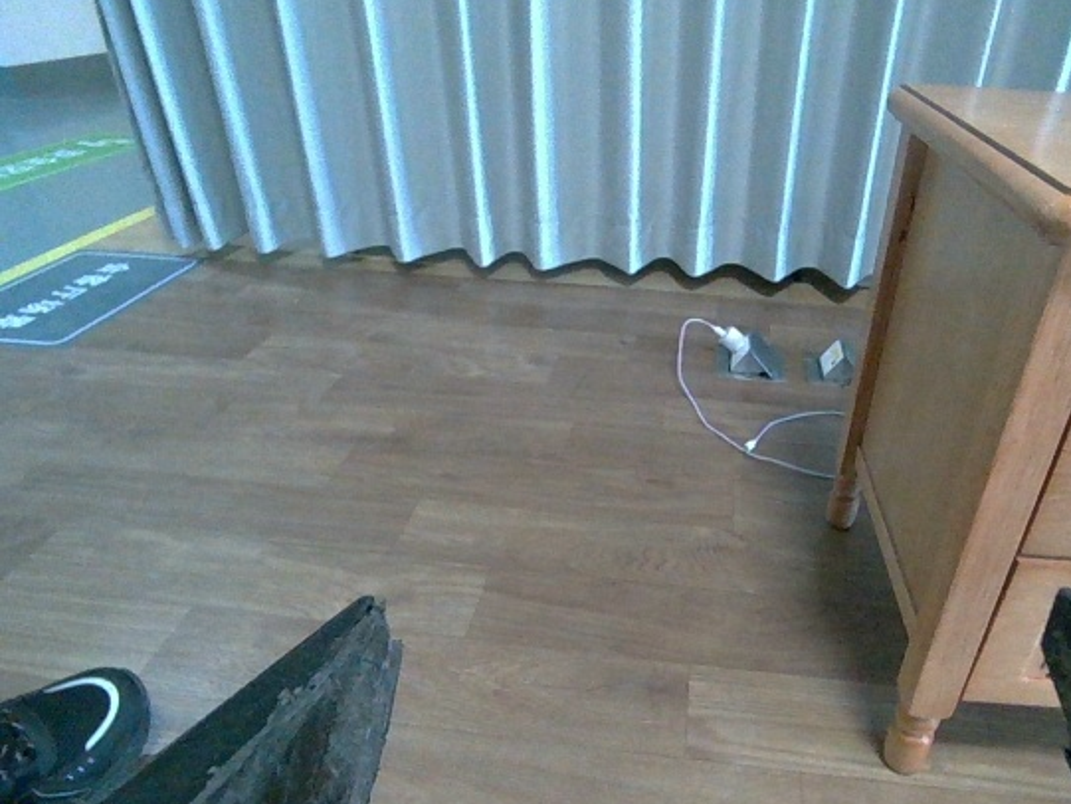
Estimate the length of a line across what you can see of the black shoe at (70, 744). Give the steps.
Real size ~ 10.0 cm
Endpoints: (52, 683), (84, 791)
Size in pixels = sqrt((84 - 52)**2 + (791 - 683)**2) = 113 px
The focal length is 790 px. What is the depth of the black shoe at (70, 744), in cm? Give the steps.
Distance from the camera = focal length * real size / size in pixels = 790 * 10.0 / 113 = 69.9 cm
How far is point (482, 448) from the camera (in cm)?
117.2
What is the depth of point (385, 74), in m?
1.531
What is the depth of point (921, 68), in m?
1.482
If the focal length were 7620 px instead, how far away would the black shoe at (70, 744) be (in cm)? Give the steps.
Distance from the camera = focal length * real size / size in pixels = 7620 * 10.0 / 113 = 674.3 cm
